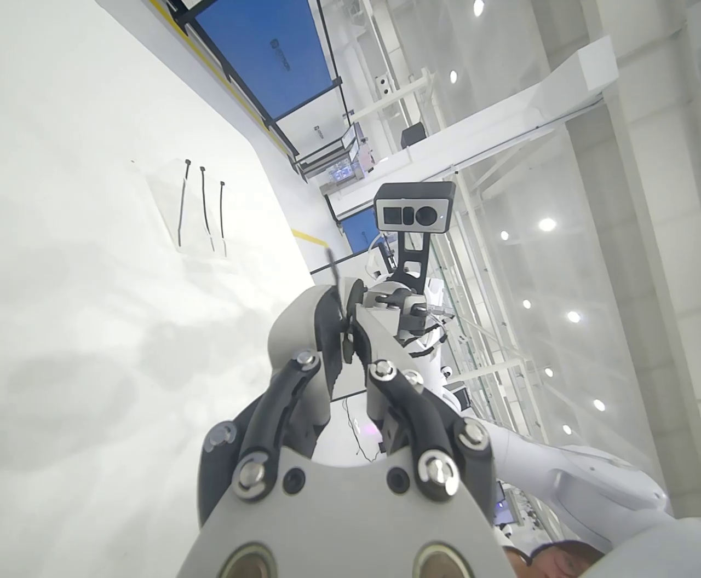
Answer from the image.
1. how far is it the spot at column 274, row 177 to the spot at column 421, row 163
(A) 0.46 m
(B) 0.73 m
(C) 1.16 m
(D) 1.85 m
(D) 1.85 m
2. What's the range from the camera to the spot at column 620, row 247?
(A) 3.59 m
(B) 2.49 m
(B) 2.49 m
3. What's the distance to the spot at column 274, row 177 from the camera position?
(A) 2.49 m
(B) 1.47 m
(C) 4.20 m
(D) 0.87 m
(A) 2.49 m
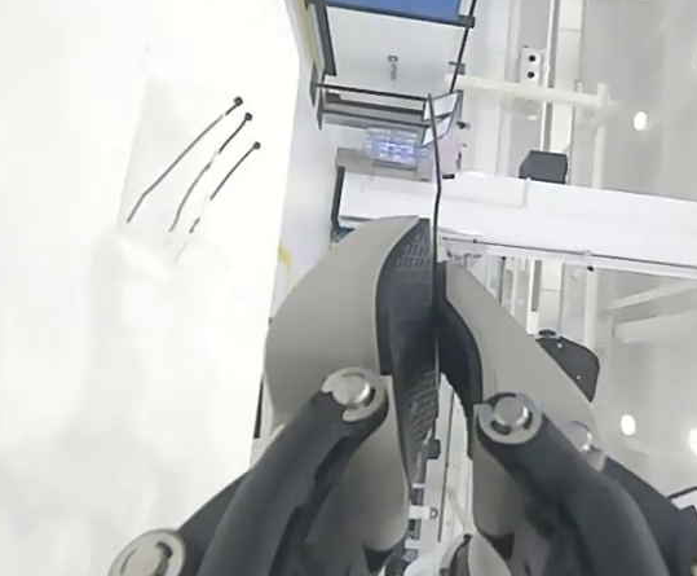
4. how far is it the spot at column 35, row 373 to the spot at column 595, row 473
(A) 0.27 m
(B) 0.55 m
(A) 0.27 m
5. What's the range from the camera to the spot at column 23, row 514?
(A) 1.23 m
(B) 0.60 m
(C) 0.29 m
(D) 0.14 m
(C) 0.29 m
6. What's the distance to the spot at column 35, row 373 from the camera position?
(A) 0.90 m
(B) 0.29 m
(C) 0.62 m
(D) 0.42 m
(B) 0.29 m
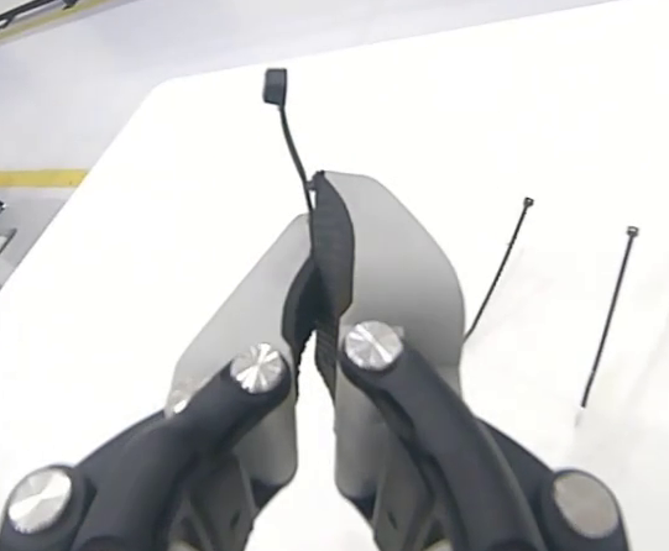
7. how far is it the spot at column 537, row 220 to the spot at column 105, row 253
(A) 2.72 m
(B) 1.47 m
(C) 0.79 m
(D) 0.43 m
(D) 0.43 m
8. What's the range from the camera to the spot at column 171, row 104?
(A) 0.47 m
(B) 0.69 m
(B) 0.69 m
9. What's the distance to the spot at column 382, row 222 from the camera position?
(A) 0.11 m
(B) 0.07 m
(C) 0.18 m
(A) 0.11 m
